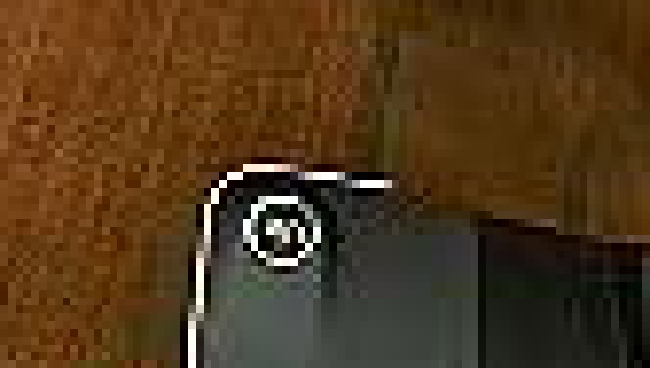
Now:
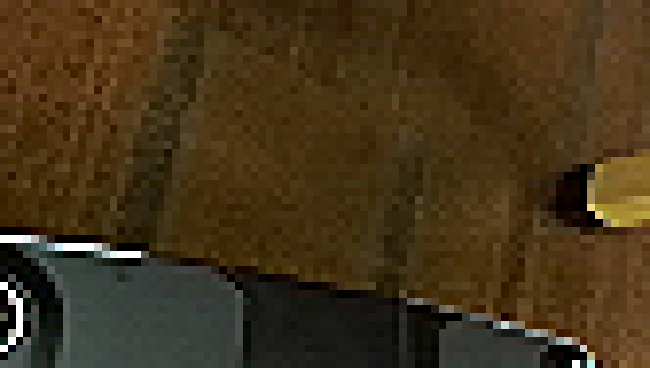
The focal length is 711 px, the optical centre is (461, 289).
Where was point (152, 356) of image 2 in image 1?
[410, 268]
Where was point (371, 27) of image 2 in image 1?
[538, 16]
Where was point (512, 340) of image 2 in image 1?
out of view
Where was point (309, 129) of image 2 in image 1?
[491, 111]
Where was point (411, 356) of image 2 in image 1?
[616, 285]
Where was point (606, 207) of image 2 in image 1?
out of view
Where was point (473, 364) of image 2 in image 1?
out of view
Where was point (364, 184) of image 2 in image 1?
[542, 158]
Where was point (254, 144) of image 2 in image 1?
[446, 127]
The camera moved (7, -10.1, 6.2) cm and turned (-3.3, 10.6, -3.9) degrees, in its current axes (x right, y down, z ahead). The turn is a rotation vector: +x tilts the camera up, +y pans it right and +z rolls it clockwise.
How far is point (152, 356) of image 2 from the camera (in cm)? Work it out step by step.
In image 1: (410, 268)
Lens distortion: small
Corrected for the turn = (410, 268) rotated by (3.3, -10.6, 3.9) degrees = (277, 217)
Shift in y = 217 - 356 = -139 px
Pixels from centre = 217 - 289 = -72 px
Depth = (focal length × move down - pixels from centre × move ahead) / shift = (711 × (-10.1) - (-72) × 6.2) / (-139) = (-7181.1 - (-446.4)) / (-139) = -6734.7 / (-139) = 48.5 cm
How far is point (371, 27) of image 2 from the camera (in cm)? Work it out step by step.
In image 1: (538, 16)
Lens distortion: small
Corrected for the turn = (538, 16) rotated by (3.3, -10.6, 3.9) degrees = (427, -29)
Shift in x = 427 - 371 = 56 px
Pixels from centre = 427 - 461 = -34 px
Depth = (focal length × move right - pixels from centre × move ahead) / shift = (711 × 7 - (-34) × 6.2) / 56 = (4977 - (-210.8)) / 56 = 5187.8 / 56 = 92.6 cm
